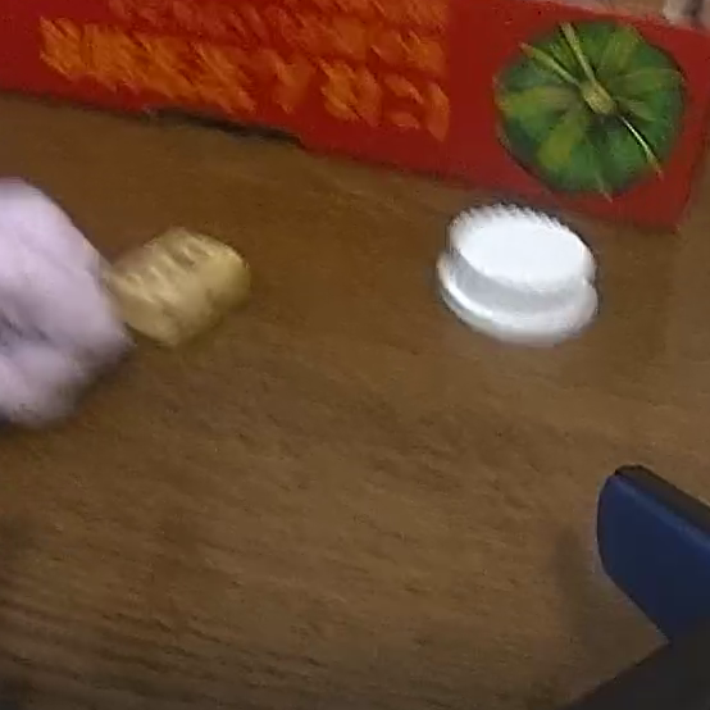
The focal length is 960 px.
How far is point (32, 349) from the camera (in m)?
0.19
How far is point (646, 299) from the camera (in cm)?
25.8
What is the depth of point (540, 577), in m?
0.17
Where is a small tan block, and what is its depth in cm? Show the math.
Location: (182, 283)
Edges: (152, 238), (207, 330)
Span in pixels = sqrt((207 - 152)^2 + (330 - 238)^2) = 107 px
True span ≈ 2.8 cm
Distance = focal length * true span / span in pixels = 960 * 2.8 / 107 = 25.1 cm
